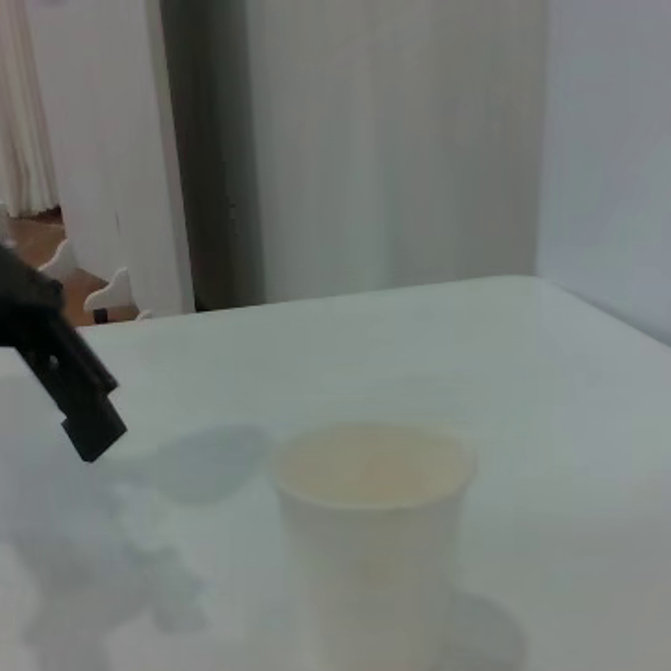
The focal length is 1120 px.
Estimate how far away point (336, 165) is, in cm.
140.2
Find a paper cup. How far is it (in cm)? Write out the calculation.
Location: (395, 584)
Opposite edges: (290, 557), (453, 557)
Size in pixels = 453 − 290 = 163 px
True size ≈ 5.6 cm
Depth = focal length × true size ÷ size in pixels = 1120 × 5.6 ÷ 163 = 38.5 cm
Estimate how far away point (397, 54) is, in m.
1.18
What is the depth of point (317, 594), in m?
0.39
